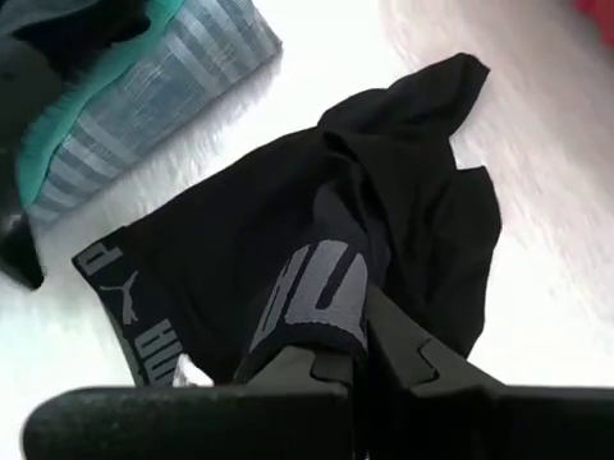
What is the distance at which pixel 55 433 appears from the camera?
0.115ft

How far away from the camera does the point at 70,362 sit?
269 millimetres

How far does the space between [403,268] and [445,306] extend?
3.4 centimetres

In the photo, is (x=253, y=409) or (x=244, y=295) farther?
(x=244, y=295)

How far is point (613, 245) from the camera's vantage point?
262 mm

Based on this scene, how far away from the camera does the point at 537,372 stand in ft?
0.81

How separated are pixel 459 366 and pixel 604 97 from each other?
309 mm

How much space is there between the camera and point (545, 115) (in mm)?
286

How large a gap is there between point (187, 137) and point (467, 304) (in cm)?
22.2

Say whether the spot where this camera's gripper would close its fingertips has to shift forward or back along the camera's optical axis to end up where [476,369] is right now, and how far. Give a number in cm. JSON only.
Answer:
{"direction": "back", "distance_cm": 4.6}

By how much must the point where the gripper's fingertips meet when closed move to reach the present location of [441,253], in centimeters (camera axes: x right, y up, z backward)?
(7.0, 0.5, -14.0)

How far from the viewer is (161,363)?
25.0 centimetres

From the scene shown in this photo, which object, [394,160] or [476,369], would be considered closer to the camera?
[476,369]

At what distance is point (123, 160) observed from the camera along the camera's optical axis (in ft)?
0.94

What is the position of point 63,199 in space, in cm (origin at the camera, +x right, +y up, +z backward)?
(-16.4, 2.0, -27.8)

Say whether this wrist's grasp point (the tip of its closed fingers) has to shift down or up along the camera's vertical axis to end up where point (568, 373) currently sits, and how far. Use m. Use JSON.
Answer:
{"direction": "down", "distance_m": 0.068}

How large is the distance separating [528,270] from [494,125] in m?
0.10

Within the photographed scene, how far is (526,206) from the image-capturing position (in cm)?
27.4

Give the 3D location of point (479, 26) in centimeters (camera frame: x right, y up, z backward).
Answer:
(12.7, 15.1, -30.5)

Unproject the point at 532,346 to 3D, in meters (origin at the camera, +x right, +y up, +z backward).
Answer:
(0.139, -0.072, -0.254)

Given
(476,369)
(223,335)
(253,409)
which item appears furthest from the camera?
(223,335)

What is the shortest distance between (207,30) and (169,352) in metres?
0.20

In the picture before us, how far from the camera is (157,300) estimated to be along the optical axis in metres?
0.26

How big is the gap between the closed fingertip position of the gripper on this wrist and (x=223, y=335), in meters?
0.16

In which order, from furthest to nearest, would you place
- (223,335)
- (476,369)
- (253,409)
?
1. (223,335)
2. (476,369)
3. (253,409)

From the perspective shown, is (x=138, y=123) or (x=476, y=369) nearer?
(x=476, y=369)

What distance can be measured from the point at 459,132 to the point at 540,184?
0.06 m
